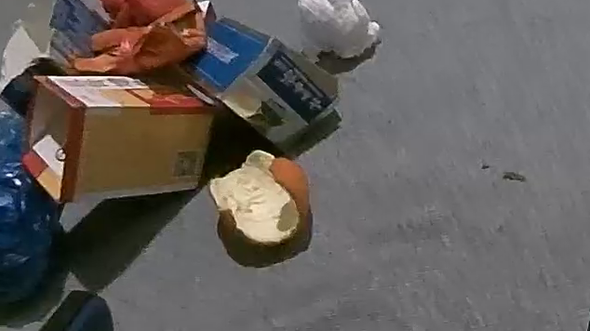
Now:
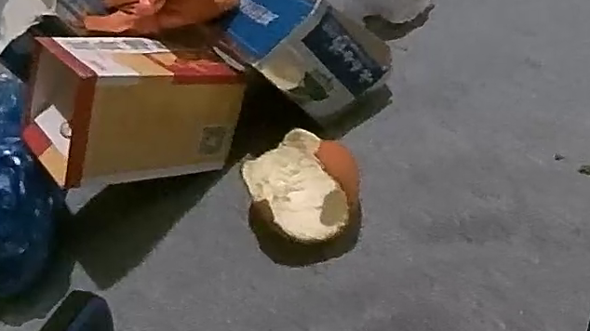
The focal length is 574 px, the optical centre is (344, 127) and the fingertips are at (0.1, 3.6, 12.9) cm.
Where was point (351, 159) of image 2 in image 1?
[301, 174]
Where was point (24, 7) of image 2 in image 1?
[22, 51]
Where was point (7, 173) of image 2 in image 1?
[10, 192]
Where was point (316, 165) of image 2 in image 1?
[273, 180]
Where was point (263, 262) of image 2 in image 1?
[230, 265]
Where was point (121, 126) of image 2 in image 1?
[108, 151]
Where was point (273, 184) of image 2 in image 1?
[236, 198]
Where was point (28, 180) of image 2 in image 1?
[28, 199]
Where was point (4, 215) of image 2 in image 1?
[8, 228]
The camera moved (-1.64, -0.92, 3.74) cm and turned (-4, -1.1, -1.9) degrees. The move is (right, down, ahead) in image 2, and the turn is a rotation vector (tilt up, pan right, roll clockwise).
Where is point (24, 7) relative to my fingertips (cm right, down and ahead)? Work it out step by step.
Same point in image 1: (22, 51)
Lens distortion: too large to triangulate
Depth ~ 23.3 cm
Right of the camera ~ -14.9 cm
Down from the camera ~ -5.6 cm
From the fingertips = (right, down, depth) - fingertips = (-14.9, -5.6, 23.3) - (0.1, 3.6, 12.9) = (-15.0, -9.2, 10.4) cm
Between the fingers? no
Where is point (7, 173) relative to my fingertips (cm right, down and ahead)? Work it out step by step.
Same point in image 1: (10, 192)
Lens distortion: too large to triangulate
Depth ~ 20.6 cm
Right of the camera ~ -13.8 cm
Down from the camera ~ 1.9 cm
From the fingertips = (right, down, depth) - fingertips = (-13.8, 1.9, 20.6) - (0.1, 3.6, 12.9) = (-13.9, -1.7, 7.7) cm
Between the fingers? no
